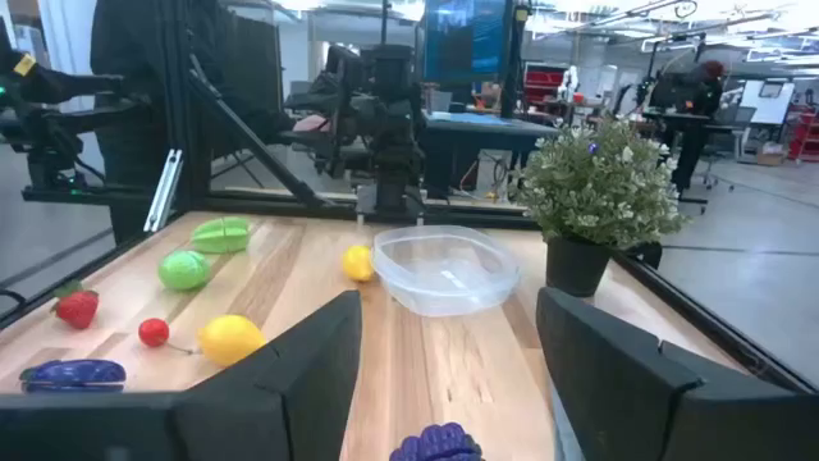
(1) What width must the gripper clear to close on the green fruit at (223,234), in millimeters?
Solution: about 47 mm
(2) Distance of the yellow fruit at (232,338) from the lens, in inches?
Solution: about 13.6 in
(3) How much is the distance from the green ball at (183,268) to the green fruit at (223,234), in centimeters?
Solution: about 11.5 cm
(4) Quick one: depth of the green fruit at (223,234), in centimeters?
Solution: about 56.8 cm
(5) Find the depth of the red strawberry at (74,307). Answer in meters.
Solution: about 0.390 m
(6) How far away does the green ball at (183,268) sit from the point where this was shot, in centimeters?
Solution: about 45.8 cm
